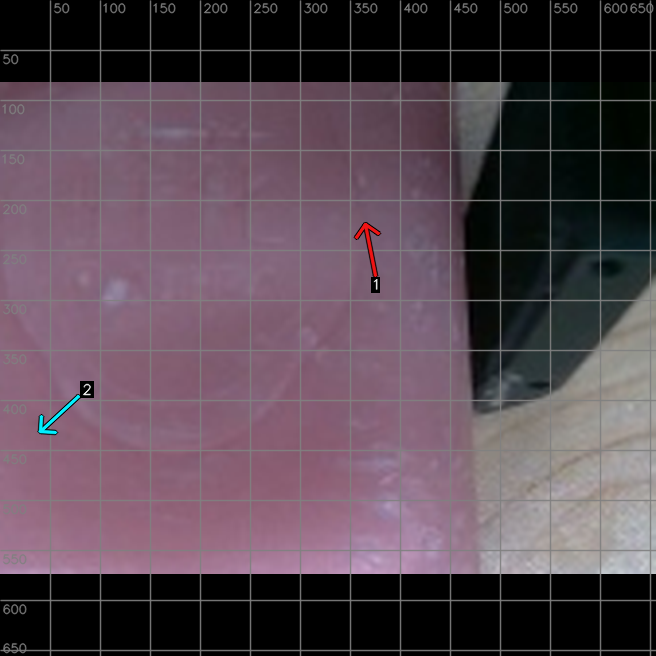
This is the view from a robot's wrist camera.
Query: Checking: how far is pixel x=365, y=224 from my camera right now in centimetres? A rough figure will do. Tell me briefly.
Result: Depth: 7 centimeters.
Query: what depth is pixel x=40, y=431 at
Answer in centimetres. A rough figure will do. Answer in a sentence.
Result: The depth is 7 centimeters.
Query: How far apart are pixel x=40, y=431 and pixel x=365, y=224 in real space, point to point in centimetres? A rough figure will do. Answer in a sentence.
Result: They're about 3 centimeters apart.
